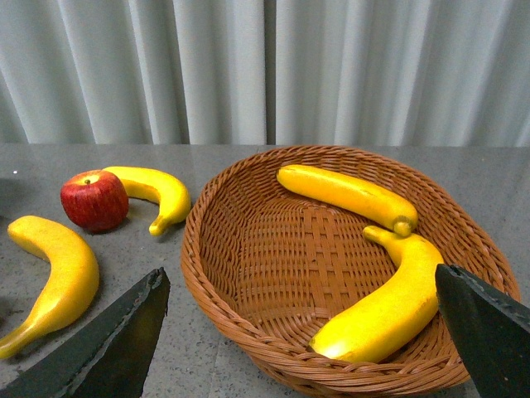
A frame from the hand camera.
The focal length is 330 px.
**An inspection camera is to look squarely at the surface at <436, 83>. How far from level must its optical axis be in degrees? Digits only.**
3

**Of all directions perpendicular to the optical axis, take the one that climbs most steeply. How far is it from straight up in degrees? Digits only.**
29

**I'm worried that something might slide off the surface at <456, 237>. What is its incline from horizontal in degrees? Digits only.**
66

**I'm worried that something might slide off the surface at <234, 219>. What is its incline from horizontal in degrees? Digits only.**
55

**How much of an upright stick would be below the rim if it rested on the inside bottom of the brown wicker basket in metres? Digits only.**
0.056

